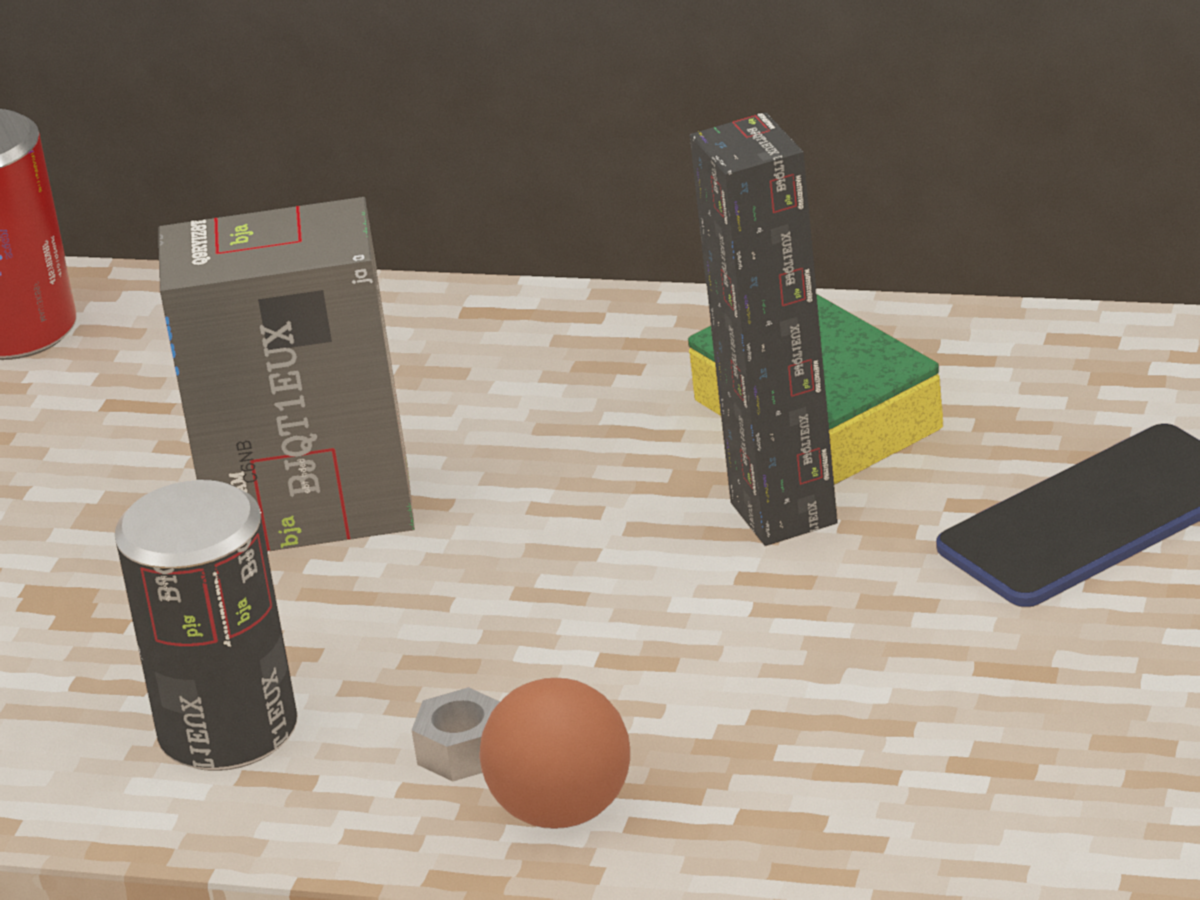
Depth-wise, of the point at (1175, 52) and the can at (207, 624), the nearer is the can at (207, 624).
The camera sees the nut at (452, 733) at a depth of 6ft.
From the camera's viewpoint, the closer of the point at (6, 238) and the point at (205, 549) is the point at (205, 549).
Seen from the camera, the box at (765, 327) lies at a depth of 6ft.
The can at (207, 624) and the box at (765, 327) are 1ft apart.
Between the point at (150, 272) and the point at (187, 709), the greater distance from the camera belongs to the point at (150, 272).
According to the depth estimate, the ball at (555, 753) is 6ft from the camera.
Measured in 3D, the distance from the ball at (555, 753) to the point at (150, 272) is 2ft.
